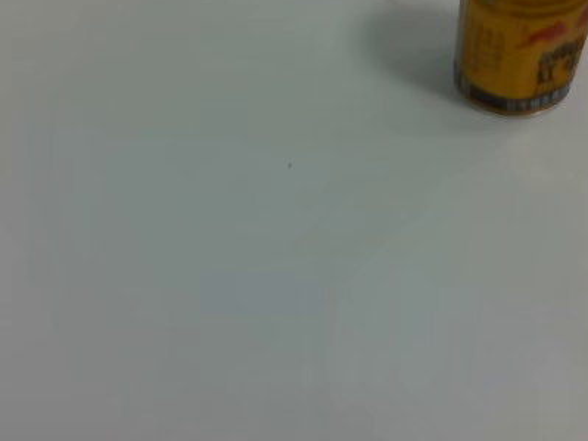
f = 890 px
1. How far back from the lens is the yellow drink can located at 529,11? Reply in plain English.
Depth: 41.9cm.
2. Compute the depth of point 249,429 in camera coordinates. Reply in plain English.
The depth is 38.5cm.
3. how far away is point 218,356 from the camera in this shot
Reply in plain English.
Its depth is about 40.6cm.
